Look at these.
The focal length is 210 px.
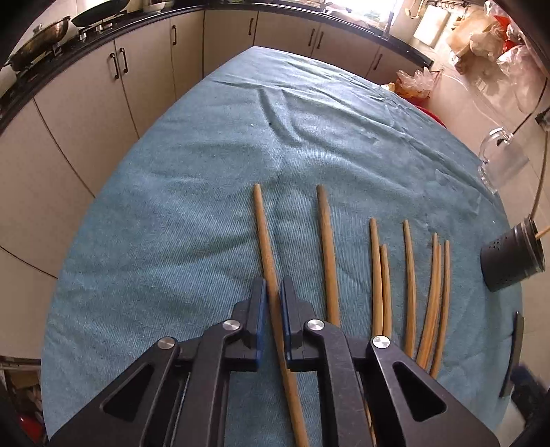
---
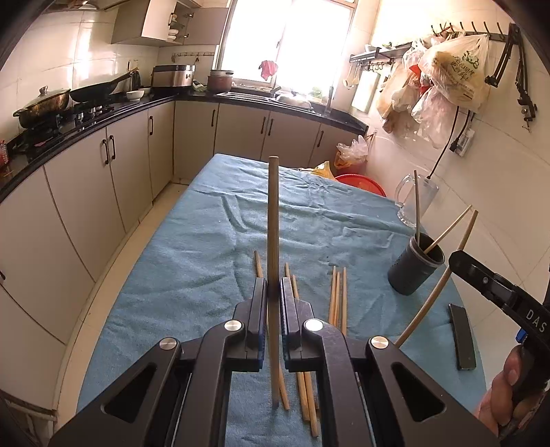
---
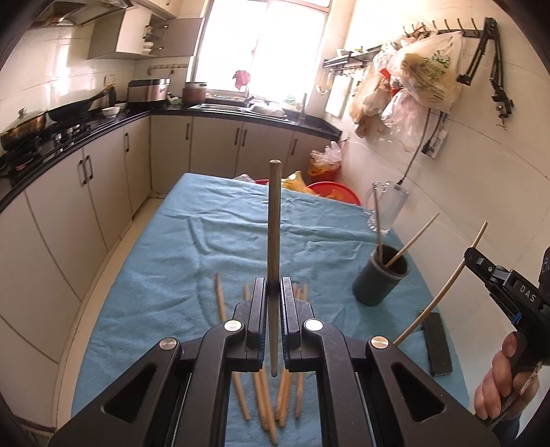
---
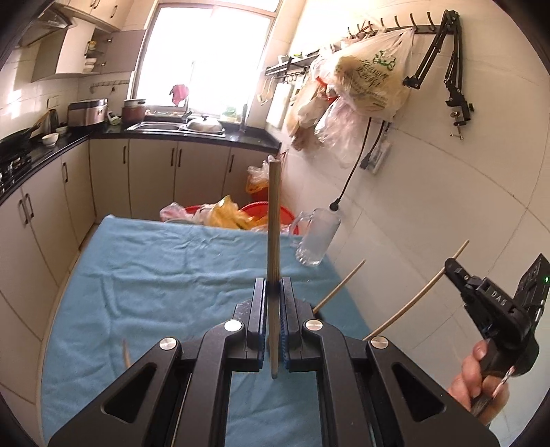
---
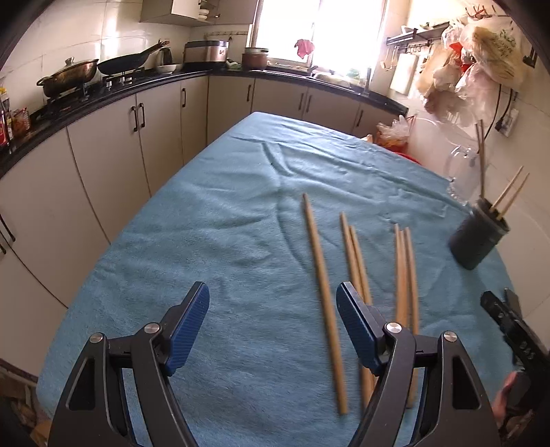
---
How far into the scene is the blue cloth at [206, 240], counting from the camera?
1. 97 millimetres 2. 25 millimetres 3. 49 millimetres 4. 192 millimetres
4
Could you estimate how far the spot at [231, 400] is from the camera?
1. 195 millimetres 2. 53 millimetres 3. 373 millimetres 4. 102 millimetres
4
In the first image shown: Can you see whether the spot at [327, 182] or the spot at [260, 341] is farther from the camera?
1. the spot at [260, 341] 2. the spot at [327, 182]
2
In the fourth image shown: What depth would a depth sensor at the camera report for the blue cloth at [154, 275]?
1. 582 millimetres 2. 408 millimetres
2
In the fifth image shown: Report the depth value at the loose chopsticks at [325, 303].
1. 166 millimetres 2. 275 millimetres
1
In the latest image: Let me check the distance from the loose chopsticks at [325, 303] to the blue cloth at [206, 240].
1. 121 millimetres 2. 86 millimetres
1
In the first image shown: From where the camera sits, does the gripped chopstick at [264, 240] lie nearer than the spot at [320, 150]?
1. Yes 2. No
1
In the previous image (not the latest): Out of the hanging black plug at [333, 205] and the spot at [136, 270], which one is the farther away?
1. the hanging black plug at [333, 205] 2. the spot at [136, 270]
1
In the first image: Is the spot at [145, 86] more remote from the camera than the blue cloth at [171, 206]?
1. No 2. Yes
2
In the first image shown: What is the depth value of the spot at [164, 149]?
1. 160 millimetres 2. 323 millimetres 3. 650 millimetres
1
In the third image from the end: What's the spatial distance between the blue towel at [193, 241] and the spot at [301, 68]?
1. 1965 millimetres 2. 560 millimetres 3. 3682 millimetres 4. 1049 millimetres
1
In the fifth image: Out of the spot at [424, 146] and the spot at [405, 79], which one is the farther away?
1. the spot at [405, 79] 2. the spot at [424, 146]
1
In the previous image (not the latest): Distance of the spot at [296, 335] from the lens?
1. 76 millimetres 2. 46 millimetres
1
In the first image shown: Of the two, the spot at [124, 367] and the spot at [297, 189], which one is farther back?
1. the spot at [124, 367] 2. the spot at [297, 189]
2
